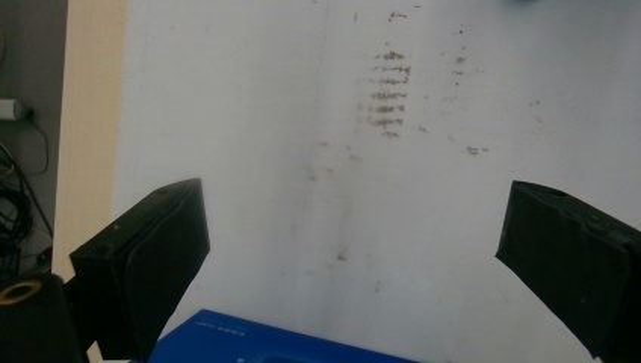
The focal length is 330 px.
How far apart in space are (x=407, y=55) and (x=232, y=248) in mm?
237

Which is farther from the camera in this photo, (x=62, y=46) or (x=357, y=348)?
(x=62, y=46)

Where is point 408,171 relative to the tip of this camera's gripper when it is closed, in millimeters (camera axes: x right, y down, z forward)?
(65, -16, 167)

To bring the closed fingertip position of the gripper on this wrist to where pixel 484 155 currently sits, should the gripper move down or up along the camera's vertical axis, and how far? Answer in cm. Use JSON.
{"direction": "up", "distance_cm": 2.9}

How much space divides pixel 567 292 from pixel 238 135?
280mm

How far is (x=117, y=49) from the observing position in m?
0.347

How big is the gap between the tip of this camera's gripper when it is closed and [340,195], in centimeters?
17.9

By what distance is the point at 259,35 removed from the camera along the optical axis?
11.76 inches

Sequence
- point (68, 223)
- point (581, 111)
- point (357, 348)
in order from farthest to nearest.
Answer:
point (68, 223)
point (357, 348)
point (581, 111)

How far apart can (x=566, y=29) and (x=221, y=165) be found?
0.309 meters

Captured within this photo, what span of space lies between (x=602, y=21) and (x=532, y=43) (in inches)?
1.91

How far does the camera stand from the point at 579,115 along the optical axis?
254mm

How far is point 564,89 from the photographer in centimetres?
25.5

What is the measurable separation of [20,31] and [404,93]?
1570 millimetres

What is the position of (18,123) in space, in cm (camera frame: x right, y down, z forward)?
(-113.6, -22.0, 122.5)

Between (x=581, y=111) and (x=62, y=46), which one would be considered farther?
(x=62, y=46)

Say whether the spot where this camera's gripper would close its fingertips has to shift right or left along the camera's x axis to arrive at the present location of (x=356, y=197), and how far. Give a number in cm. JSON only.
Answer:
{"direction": "right", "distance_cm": 2.1}

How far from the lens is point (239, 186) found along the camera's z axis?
311 millimetres

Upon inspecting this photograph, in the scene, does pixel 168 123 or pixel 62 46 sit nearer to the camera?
pixel 168 123

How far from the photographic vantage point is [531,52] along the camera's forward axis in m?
0.257

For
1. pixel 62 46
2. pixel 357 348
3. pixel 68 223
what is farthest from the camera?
pixel 62 46

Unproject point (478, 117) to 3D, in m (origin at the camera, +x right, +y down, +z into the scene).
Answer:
(0.129, -0.053, 0.267)

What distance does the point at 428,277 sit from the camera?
28.2 centimetres

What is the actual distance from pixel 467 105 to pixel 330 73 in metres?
0.119

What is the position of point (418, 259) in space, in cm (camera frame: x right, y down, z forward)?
(8.4, 6.7, 28.3)

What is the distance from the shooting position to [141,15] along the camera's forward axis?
32.1 cm

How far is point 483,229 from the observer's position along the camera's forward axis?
0.272 meters
